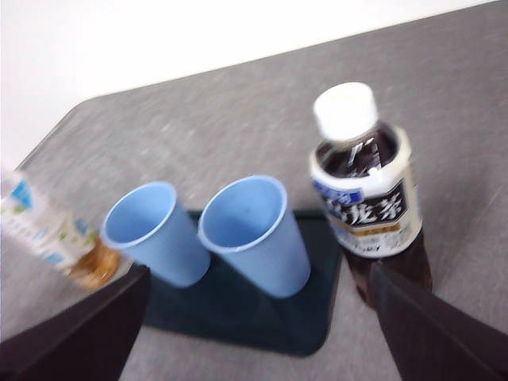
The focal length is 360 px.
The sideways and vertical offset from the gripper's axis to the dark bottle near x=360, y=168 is 55 millimeters to the right and 11 millimeters up.
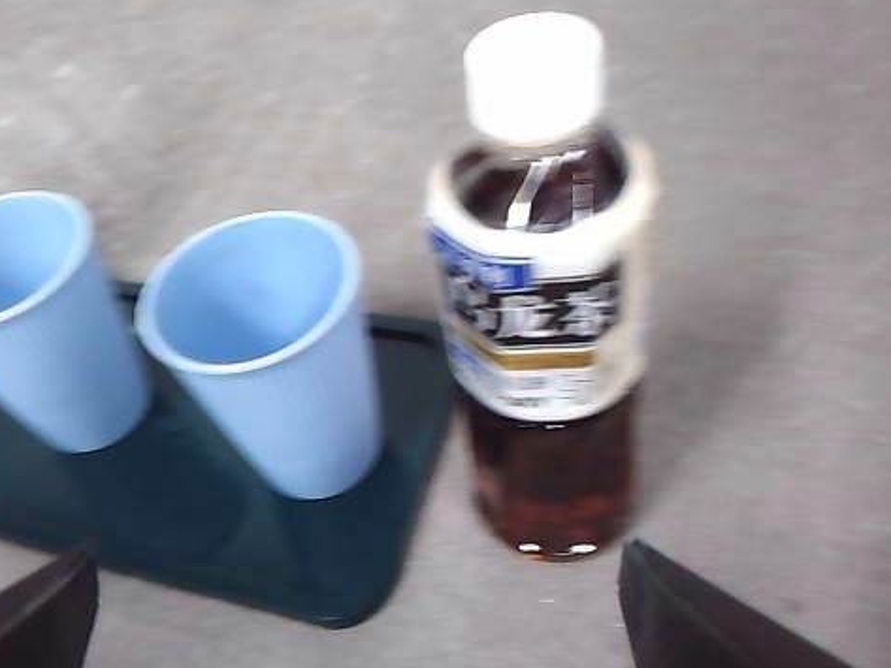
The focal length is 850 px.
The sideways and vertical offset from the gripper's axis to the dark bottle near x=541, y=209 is 45 millimeters to the right and 32 millimeters up.
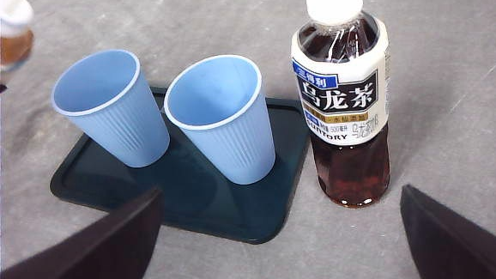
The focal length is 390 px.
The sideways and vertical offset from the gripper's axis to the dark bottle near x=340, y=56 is 33 millimeters to the right and 19 millimeters up.
